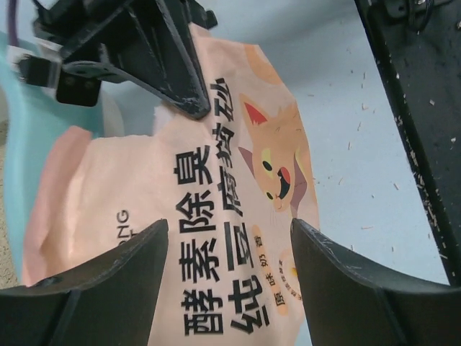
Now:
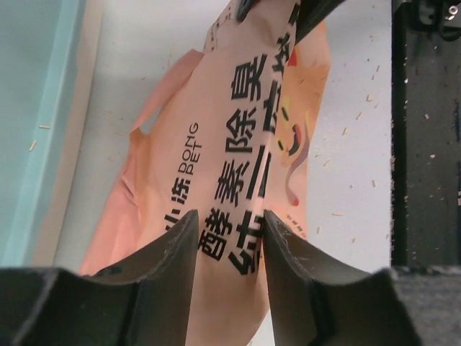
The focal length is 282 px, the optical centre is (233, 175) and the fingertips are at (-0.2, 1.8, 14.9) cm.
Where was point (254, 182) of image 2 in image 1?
[231, 254]
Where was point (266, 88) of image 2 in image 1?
[215, 173]
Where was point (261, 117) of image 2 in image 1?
[218, 198]
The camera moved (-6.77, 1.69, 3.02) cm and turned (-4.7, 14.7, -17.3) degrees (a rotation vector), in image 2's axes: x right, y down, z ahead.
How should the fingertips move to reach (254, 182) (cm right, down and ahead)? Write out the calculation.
Same point in image 1: (231, 254)
Lens distortion: small
With the camera's turn undone = (231, 254) rotated by (4.7, -14.7, 17.3) degrees = (138, 217)
Disparity in x = 138 - 254 = -116 px
Pixels from centre = 138 - 233 = -95 px
Depth = (focal length * move right - pixels from centre * move ahead) / disparity = (282 * (-6.77) - (-95) * 3.02) / (-116) = (-1909.14 - (-286.9)) / (-116) = -1622.24 / (-116) = 14.0 cm
Right of the camera = (x - centre x) * depth / focal length = (254 - 233) * 14.0 / 282 = 1.0 cm
Down from the camera = (y - centre y) * depth / focal length = (182 - 175) * 14.0 / 282 = 0.3 cm
Offset = (right, down, depth) - fingertips = (1.0, 0.3, 14.0) - (-0.2, 1.8, 14.9) = (1.2, -1.5, -0.9) cm
Between the fingers? maybe
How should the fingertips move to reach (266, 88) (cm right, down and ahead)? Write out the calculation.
Same point in image 1: (215, 173)
Lens distortion: small
With the camera's turn undone = (215, 173) rotated by (4.7, -14.7, 17.3) degrees = (145, 132)
Disparity in x = 145 - 266 = -121 px
Pixels from centre = 145 - 233 = -88 px
Depth = (focal length * move right - pixels from centre * move ahead) / disparity = (282 * (-6.77) - (-88) * 3.02) / (-121) = (-1909.14 - (-265.76)) / (-121) = -1643.38 / (-121) = 13.6 cm
Right of the camera = (x - centre x) * depth / focal length = (266 - 233) * 13.6 / 282 = 1.6 cm
Down from the camera = (y - centre y) * depth / focal length = (88 - 175) * 13.6 / 282 = -4.2 cm
Offset = (right, down, depth) - fingertips = (1.6, -4.2, 13.6) - (-0.2, 1.8, 14.9) = (1.8, -6.0, -1.3) cm
Between the fingers? no
